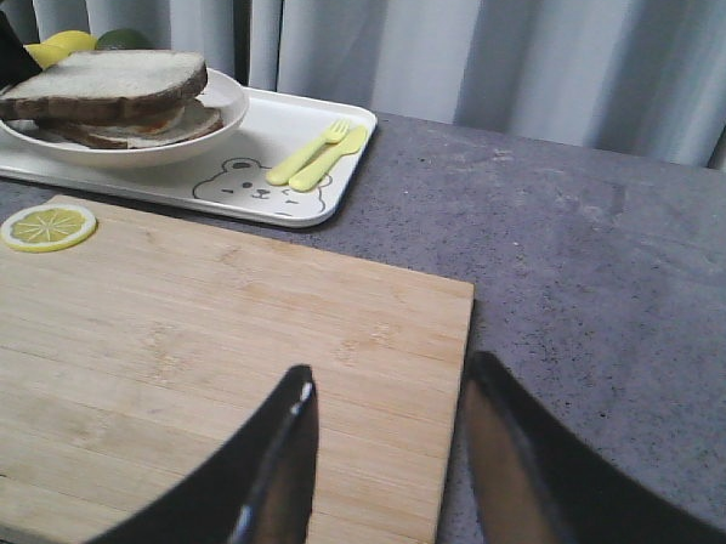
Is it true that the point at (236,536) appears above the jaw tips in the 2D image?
nope
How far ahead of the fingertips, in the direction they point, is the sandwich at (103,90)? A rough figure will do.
approximately 38cm
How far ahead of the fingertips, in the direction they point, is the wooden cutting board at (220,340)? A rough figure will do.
approximately 21cm
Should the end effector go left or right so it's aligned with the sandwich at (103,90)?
left
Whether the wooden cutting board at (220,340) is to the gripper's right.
nope
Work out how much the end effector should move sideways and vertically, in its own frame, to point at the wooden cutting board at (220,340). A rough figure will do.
left by 10cm / down by 11cm
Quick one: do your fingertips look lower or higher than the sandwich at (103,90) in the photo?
lower
